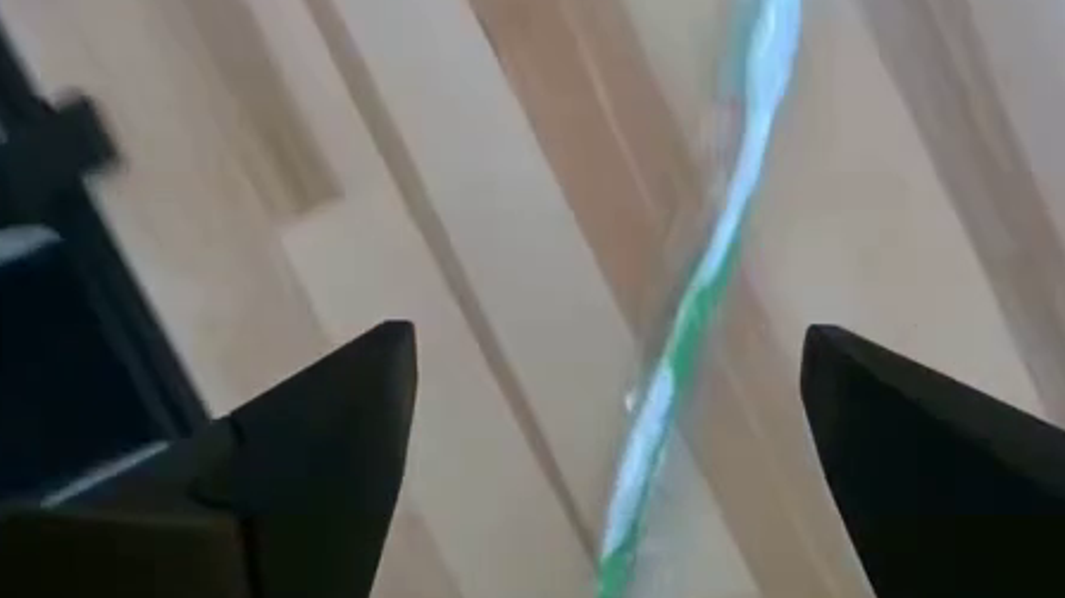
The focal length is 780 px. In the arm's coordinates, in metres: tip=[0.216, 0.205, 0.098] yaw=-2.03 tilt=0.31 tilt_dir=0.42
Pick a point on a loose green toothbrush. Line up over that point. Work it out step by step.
Loose green toothbrush: pixel (699, 306)
Spot straight below the gripper: (669, 228)
Gap right in the image ≈ 0.009 m
Gap up in the image ≈ -0.021 m
Image right, in the arm's axes = (cos(yaw), sin(yaw)) = (cos(-2.03), sin(-2.03)) = (-0.443, -0.896)
Image up, in the arm's axes = (-sin(yaw), cos(yaw)) = (0.896, -0.443)
Move = gap right × image right + gap up × image up = 0.009 × (-0.443, -0.896) + (-0.021) × (0.896, -0.443) = (-0.023, 0.001) m
Goal = tip + move = (0.216, 0.205) + (-0.023, 0.001) = (0.193, 0.206) m
Distance to move = √((-0.023)² + 0.001²) = 0.023 m
Lined up before the move (within 0.02 m)? 0.023 ≥ 0.02, so no
